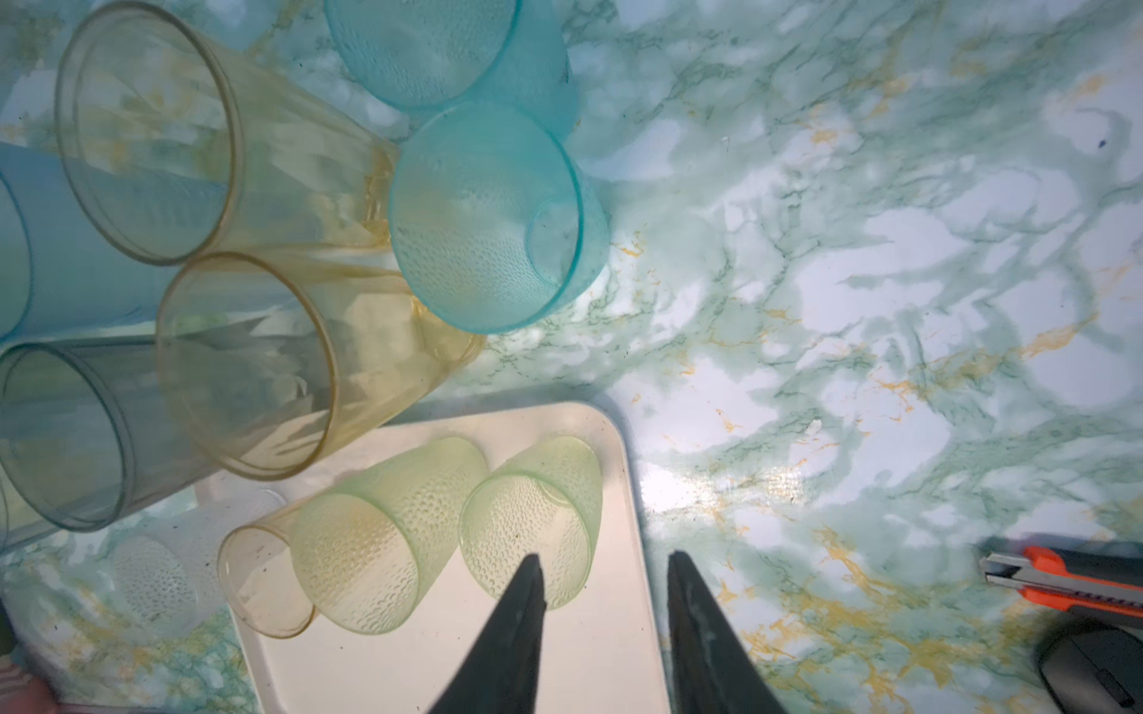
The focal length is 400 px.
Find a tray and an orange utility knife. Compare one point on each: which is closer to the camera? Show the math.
Tray: pixel (331, 670), depth ≈ 35.9 cm
Orange utility knife: pixel (1037, 576), depth ≈ 22.9 cm
Depths: 22.9 < 35.9
Answer: orange utility knife
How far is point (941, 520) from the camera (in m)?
0.24
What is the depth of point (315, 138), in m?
0.17
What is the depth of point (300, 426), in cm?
18.6
